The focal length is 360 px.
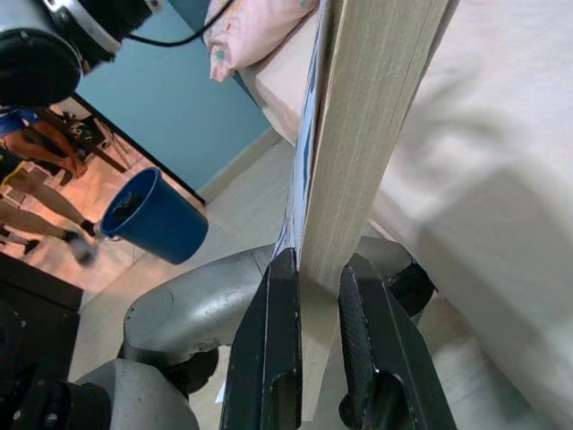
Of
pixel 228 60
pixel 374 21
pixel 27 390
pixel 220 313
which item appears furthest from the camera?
pixel 228 60

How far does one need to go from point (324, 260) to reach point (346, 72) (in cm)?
4.4

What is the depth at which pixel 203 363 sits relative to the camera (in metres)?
0.38

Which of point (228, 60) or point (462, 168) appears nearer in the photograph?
point (462, 168)

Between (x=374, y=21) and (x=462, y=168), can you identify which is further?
(x=462, y=168)

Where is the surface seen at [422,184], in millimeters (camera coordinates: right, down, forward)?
(164, -31, 428)

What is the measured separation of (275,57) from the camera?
0.89 meters

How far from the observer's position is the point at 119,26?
0.28 metres

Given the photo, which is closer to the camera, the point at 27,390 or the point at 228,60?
the point at 27,390

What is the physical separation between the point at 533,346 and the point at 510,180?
0.16 m

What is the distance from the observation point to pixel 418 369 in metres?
0.07

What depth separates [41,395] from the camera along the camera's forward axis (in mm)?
255

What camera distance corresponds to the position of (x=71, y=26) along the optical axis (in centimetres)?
27.0

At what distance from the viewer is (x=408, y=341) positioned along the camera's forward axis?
70mm

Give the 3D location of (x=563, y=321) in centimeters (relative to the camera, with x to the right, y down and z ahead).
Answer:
(21.5, 8.5, 27.3)

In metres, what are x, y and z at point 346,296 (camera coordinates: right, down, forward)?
(0.015, 0.021, 0.087)

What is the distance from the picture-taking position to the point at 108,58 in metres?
0.29

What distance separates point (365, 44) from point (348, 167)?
0.02 metres

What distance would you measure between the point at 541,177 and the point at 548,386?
0.607 feet

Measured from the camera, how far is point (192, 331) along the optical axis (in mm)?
355

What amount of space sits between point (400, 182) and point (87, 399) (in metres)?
0.38

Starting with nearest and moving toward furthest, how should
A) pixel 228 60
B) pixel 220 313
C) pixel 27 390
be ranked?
pixel 27 390, pixel 220 313, pixel 228 60

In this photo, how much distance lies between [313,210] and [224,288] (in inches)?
11.98
